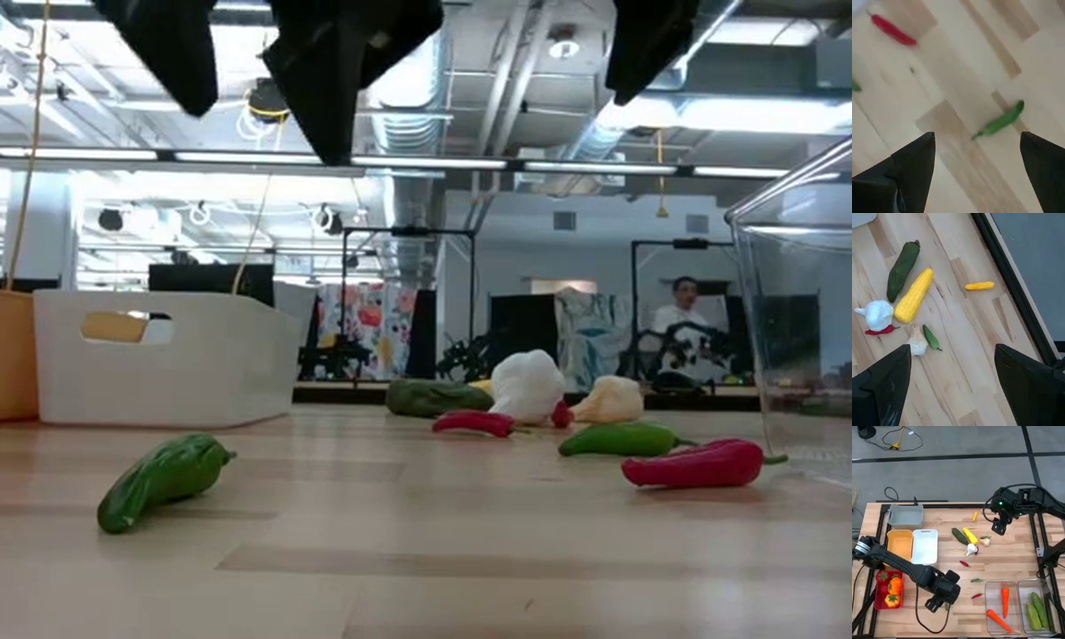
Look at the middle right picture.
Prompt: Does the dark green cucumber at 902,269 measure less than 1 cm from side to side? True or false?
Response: false

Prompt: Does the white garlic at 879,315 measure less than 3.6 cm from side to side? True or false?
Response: false

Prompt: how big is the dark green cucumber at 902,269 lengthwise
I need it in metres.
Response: Probably 0.129 m.

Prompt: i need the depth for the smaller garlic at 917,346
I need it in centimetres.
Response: The depth is 35.5 cm.

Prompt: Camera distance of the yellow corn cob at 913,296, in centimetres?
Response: Approximately 36.7 cm.

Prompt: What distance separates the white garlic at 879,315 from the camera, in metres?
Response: It's about 0.338 m away.

